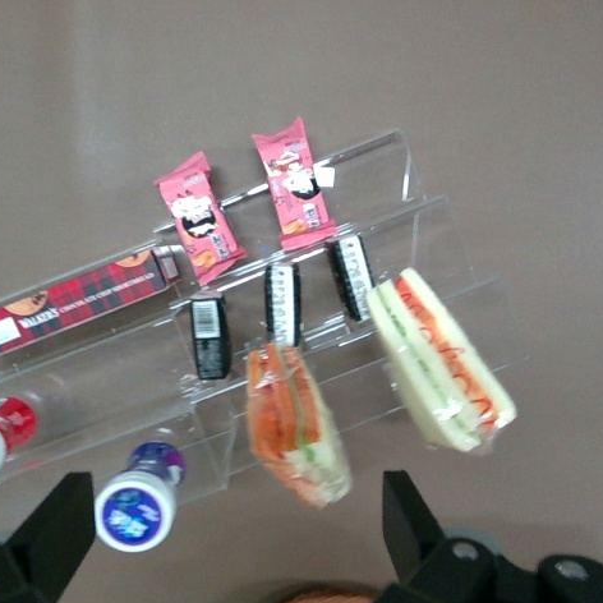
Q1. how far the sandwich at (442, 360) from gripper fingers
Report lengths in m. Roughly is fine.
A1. 0.24 m.

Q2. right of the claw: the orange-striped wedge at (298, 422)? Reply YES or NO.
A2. YES.

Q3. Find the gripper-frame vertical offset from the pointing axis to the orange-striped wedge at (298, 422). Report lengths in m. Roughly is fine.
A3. Down 0.05 m.

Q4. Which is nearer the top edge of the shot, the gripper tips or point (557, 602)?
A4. The gripper tips.

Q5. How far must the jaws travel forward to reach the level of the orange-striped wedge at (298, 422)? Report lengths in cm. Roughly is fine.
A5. 18 cm.

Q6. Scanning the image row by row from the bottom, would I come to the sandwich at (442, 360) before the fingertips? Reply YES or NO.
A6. NO.

